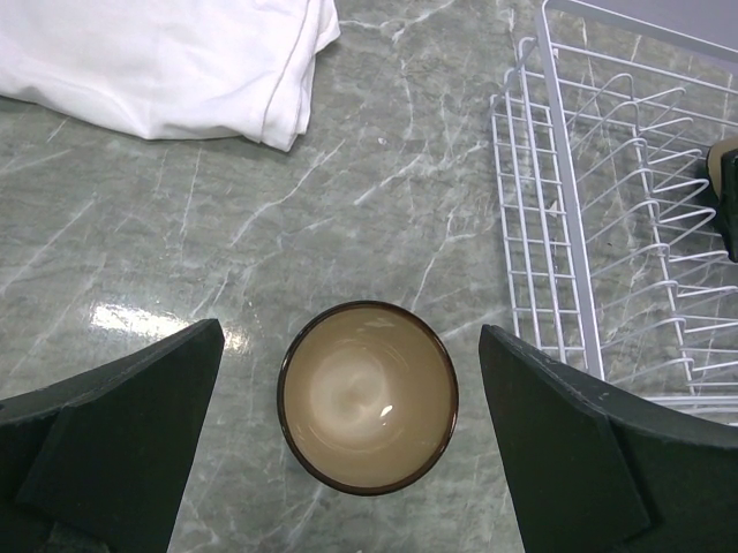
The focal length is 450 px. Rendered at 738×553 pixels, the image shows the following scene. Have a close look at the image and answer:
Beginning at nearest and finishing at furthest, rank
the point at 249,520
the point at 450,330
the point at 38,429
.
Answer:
1. the point at 38,429
2. the point at 249,520
3. the point at 450,330

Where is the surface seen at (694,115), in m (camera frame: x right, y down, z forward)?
(0.393, -0.197, 0.536)

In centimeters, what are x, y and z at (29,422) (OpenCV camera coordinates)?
(-5.0, 2.1, 6.7)

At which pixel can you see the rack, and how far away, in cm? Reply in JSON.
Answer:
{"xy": [577, 230], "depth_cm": 28.2}

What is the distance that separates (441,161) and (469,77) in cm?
10.6

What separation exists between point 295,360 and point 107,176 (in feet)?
0.610

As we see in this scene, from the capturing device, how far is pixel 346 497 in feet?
0.995

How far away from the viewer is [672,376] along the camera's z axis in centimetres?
42.0

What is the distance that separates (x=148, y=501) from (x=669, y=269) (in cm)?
50.8

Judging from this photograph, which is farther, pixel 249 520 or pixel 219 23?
pixel 219 23

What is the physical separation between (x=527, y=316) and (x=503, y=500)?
148 mm

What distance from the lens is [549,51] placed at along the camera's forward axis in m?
0.314

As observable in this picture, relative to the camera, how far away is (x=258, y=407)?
0.301 meters

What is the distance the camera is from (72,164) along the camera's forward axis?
0.304 metres

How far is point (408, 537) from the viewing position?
12.17 inches

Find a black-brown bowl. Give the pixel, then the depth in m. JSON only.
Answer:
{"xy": [367, 398], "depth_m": 0.322}

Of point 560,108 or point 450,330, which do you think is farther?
point 450,330

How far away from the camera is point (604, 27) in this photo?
528 millimetres

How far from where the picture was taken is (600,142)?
473 mm
